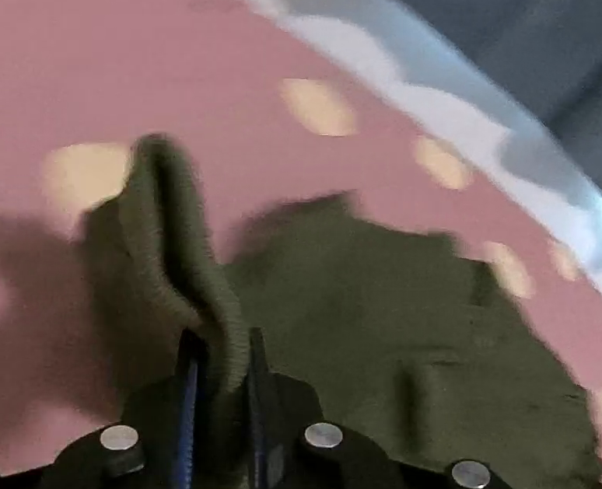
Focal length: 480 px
Q1. Looking at this photo, would you say the spot at pixel (390, 54) is nearer to the camera than the spot at pixel (249, 56)?
A1. Nope

Q2. How far away does the spot at pixel (8, 121) sit from the point where this was shot?
A2. Approximately 28.1 cm

Q3. Find the depth of the spot at pixel (555, 156).
A3. Approximately 98.1 cm

Q4. Estimate the distance between the camera and the spot at pixel (586, 340).
A4. Approximately 74.8 cm

Q5. I'd like the distance from the camera to the spot at pixel (11, 395).
A5. Approximately 19.1 cm

Q6. What is the depth value of the spot at pixel (363, 194)?
A6. Approximately 52.8 cm

Q7. what is distance between the spot at pixel (586, 340) and the spot at pixel (8, 121)
A7. Approximately 91.1 cm

